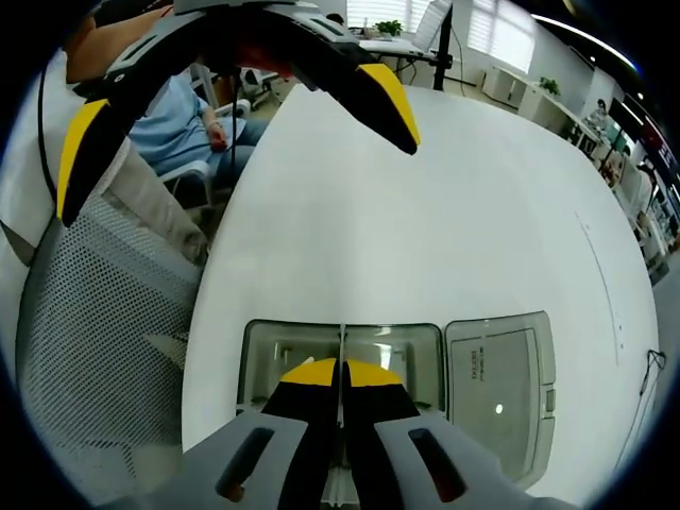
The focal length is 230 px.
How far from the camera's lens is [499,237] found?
0.670 feet

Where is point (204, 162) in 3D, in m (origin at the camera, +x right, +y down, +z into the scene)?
(-0.463, -0.335, 0.612)

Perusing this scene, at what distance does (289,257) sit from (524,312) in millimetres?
233

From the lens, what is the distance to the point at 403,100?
8.0 cm

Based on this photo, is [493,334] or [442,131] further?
[442,131]

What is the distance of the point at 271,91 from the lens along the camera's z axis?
2096mm

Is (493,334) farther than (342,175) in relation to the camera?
No

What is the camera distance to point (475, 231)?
0.208m

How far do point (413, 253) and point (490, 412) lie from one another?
0.495ft

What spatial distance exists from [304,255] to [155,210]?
200 millimetres

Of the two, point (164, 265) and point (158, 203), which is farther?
point (158, 203)

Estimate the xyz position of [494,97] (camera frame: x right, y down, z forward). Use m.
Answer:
(2.846, -3.018, 2.579)

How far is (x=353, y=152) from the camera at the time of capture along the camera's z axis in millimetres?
276

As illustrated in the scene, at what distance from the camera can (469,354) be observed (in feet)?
0.405

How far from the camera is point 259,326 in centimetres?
12.1

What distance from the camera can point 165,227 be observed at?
0.222 meters

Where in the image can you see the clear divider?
(342, 335)

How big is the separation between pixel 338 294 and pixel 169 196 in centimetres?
26.8
